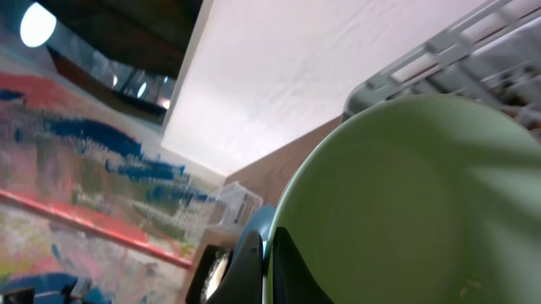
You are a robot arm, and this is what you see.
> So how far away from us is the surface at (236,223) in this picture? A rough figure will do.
About 0.74 m from the camera.
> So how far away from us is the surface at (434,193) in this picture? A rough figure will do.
About 0.14 m from the camera.
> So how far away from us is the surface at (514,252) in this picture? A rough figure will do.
About 0.12 m from the camera.
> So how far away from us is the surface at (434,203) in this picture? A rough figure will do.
About 0.14 m from the camera.
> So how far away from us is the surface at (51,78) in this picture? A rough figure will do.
About 1.14 m from the camera.
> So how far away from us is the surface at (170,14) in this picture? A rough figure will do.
About 1.44 m from the camera.
